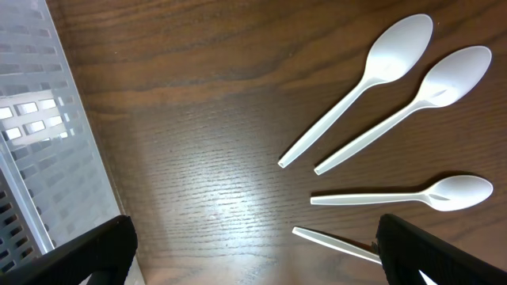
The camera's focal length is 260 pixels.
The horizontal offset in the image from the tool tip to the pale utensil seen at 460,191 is eight inches right.
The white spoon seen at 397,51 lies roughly eight inches from the fingertips.
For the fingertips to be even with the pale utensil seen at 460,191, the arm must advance five inches.
